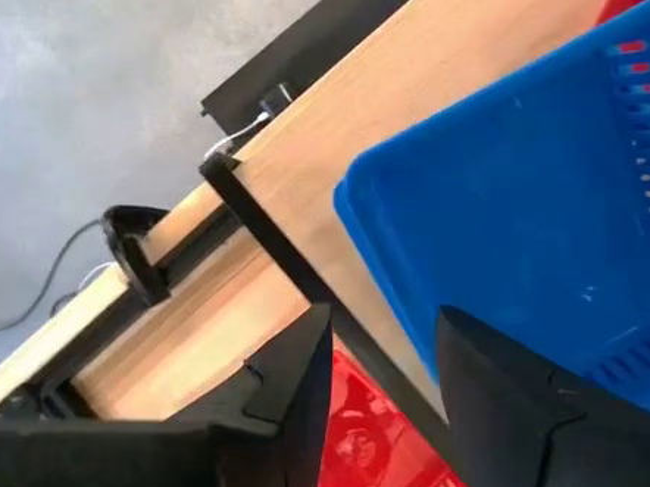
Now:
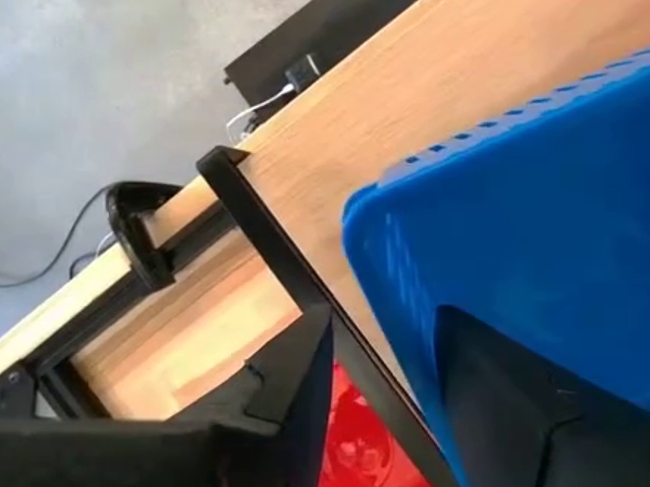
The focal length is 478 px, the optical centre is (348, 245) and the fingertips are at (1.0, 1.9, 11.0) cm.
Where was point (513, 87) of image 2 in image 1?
[468, 89]
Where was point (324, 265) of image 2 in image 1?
[316, 255]
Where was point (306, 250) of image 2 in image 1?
[301, 245]
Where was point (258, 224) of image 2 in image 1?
[256, 217]
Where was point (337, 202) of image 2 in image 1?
[324, 197]
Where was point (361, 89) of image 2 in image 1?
[335, 99]
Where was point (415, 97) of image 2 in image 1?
[385, 103]
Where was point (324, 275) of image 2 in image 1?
[317, 264]
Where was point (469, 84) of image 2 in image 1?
[431, 89]
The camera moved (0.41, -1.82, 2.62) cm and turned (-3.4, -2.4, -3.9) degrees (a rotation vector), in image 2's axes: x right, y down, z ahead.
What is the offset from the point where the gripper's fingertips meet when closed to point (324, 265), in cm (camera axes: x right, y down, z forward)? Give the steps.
In image 1: (316, 255)
Lens distortion: small
Without the rotation = (316, 255) rotated by (3.4, 2.4, 3.9) degrees = (336, 225)
Shift in y = 225 - 265 = -40 px
Pixels from centre = 225 - 245 = -20 px
Depth = (focal length * move down - pixels from centre * move ahead) / shift = (478 * (-1.82) - (-20) * 2.62) / (-40) = (-869.96 - (-52.4)) / (-40) = -817.56 / (-40) = 20.4 cm
Right of the camera = (x - centre x) * depth / focal length = (324 - 348) * 20.4 / 478 = -1.0 cm
Down from the camera = (y - centre y) * depth / focal length = (265 - 245) * 20.4 / 478 = 0.9 cm
From the fingertips = (right, down, depth) - fingertips = (-1.0, 0.9, 20.4) - (1.0, 1.9, 11.0) = (-2.0, -1.0, 9.4) cm
Between the fingers? no
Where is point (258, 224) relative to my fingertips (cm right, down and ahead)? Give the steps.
In image 1: (256, 217)
Lens distortion: small
Without the rotation = (256, 217) rotated by (3.4, 2.4, 3.9) degrees = (279, 183)
Shift in y = 183 - 224 = -41 px
Pixels from centre = 183 - 245 = -62 px
Depth = (focal length * move down - pixels from centre * move ahead) / shift = (478 * (-1.82) - (-62) * 2.62) / (-41) = (-869.96 - (-162.44)) / (-41) = -707.52 / (-41) = 17.3 cm
Right of the camera = (x - centre x) * depth / focal length = (258 - 348) * 17.3 / 478 = -3.3 cm
Down from the camera = (y - centre y) * depth / focal length = (224 - 245) * 17.3 / 478 = -0.8 cm
From the fingertips = (right, down, depth) - fingertips = (-3.3, -0.8, 17.3) - (1.0, 1.9, 11.0) = (-4.3, -2.7, 6.3) cm
Between the fingers? no
